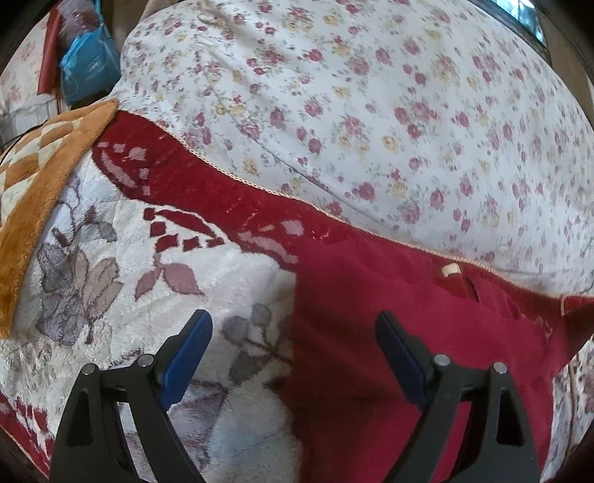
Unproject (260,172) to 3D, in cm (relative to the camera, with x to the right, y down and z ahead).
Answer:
(-5.0, -11.4, 32.6)

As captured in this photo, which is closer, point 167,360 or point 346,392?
point 167,360

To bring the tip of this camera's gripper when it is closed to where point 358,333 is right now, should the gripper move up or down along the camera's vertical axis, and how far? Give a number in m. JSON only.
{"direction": "down", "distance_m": 0.021}

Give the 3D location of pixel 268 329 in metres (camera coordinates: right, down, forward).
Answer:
(-0.020, 0.064, 0.174)

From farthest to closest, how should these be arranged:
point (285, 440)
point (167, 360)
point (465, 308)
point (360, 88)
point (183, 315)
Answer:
1. point (360, 88)
2. point (465, 308)
3. point (183, 315)
4. point (285, 440)
5. point (167, 360)

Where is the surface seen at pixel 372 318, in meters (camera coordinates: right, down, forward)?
(0.055, 0.049, 0.148)

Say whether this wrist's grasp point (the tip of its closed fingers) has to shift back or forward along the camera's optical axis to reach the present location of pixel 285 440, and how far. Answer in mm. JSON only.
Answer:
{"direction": "back", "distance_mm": 19}

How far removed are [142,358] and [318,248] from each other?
0.559ft

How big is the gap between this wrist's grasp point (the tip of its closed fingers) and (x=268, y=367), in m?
0.06

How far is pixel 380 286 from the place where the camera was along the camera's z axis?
181 mm

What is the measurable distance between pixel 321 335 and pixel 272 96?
323 mm

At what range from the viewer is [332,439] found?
10.3 centimetres

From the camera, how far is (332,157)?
0.975 feet

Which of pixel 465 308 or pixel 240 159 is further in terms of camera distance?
pixel 240 159

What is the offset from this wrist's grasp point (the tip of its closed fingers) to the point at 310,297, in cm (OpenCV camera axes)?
(1.3, 0.2, 4.0)

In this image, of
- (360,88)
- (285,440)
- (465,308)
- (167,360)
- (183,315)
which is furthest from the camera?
(360,88)

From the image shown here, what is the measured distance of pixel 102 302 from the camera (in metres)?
0.16

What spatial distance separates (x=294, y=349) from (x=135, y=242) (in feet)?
0.72

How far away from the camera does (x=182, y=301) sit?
0.18 m

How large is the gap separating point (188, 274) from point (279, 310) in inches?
3.89

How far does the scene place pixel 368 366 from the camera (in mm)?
124

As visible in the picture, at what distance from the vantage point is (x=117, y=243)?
0.692ft

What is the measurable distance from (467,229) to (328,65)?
1.116 ft

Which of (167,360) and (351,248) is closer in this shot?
(167,360)

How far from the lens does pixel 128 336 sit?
14.7cm

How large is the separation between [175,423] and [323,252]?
0.605 feet

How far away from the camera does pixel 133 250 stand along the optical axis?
0.22m
